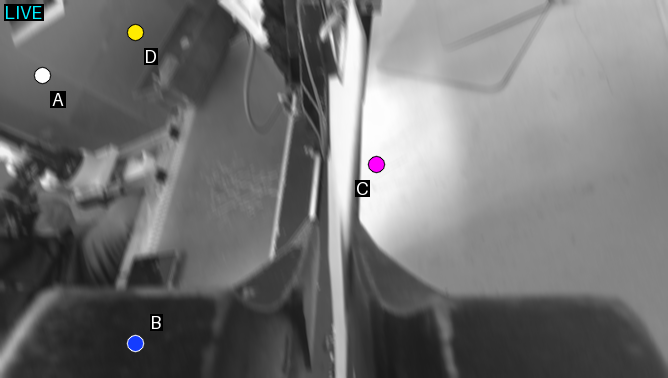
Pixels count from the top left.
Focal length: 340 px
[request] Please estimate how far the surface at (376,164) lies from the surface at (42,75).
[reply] The 3D distance between the surface at (376,164) and the surface at (42,75) comes to 160.4 cm.
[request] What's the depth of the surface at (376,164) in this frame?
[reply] The distance from the camera to the surface at (376,164) is 49.8 cm.
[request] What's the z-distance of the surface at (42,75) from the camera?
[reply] Along the camera's viewing axis, the surface at (42,75) is 138.1 cm out.
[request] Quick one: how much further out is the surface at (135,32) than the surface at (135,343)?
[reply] The surface at (135,32) is more remote from the camera than the surface at (135,343) by 151.7 cm.
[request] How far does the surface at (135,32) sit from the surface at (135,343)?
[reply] Straight-line distance, the surface at (135,343) to the surface at (135,32): 191.6 cm.
